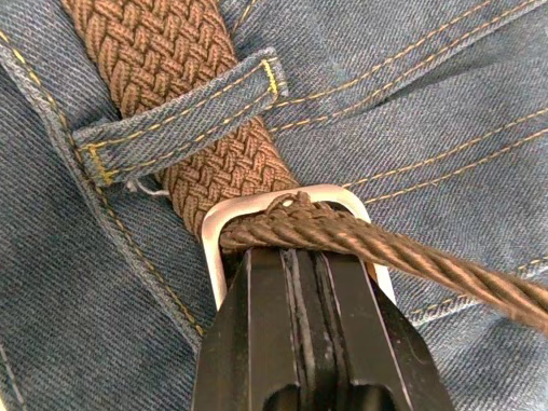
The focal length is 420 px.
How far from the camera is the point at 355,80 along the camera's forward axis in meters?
0.118

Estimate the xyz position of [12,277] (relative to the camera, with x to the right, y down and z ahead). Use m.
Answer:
(-0.056, 0.015, 0.088)

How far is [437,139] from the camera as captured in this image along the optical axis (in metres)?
0.121

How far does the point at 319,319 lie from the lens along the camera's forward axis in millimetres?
66

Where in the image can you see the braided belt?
(155,45)

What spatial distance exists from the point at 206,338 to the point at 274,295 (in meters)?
0.013

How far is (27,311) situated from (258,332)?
2.25 inches

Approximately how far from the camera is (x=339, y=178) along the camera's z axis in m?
0.111

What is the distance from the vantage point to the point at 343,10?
0.394ft

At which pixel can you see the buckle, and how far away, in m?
[219,229], 0.087 m

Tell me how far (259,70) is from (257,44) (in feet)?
0.047

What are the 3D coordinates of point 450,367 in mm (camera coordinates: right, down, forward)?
(46, 43, 110)

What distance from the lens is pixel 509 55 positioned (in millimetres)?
133

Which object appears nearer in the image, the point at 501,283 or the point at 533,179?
the point at 501,283

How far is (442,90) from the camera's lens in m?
0.125

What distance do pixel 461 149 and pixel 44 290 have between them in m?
0.114

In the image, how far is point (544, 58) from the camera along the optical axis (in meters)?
0.134

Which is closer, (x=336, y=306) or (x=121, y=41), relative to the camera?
(x=336, y=306)

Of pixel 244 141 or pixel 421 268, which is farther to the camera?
pixel 244 141
